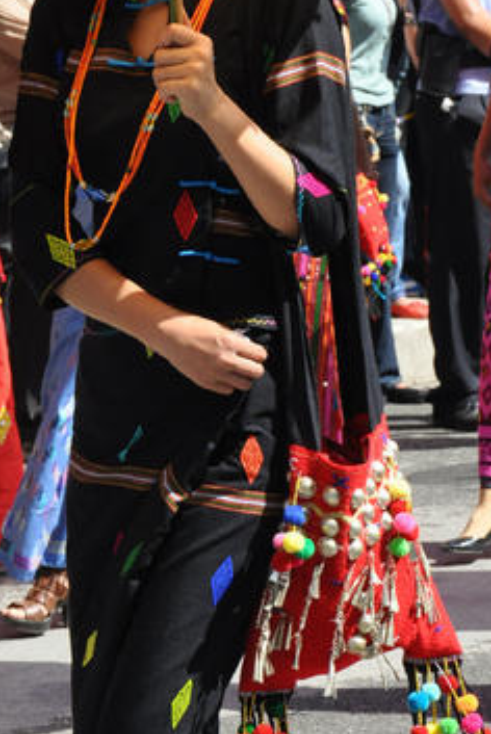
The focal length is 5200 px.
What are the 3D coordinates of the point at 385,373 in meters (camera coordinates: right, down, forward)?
(0.58, 0.03, 21.54)

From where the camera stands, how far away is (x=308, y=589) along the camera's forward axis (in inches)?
287

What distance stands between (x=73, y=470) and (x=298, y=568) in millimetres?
472

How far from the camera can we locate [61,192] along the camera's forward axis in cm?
761

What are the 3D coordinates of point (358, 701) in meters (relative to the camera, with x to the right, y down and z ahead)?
(0.27, 0.79, 12.25)

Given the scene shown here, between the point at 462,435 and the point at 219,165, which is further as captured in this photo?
the point at 462,435

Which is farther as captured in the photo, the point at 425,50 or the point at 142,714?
the point at 425,50

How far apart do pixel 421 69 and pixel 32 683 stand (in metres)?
7.60

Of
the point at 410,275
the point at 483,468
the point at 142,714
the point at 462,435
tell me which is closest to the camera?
the point at 142,714

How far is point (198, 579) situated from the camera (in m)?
7.15

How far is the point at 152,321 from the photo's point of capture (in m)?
7.14

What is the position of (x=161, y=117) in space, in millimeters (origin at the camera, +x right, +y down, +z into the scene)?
(-118, -349, 7256)

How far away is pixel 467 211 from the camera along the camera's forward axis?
787 inches

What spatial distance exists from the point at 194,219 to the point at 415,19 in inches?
529

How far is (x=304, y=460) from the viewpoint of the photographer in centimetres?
726

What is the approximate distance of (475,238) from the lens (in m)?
20.0

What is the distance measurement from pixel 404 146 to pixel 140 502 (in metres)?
17.4

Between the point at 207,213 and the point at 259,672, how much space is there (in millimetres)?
654

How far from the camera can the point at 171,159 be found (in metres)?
7.25

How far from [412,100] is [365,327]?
595 inches

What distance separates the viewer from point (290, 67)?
23.7 ft

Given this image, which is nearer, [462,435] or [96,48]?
[96,48]

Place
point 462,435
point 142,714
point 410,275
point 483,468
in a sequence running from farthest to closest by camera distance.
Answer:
1. point 410,275
2. point 462,435
3. point 483,468
4. point 142,714
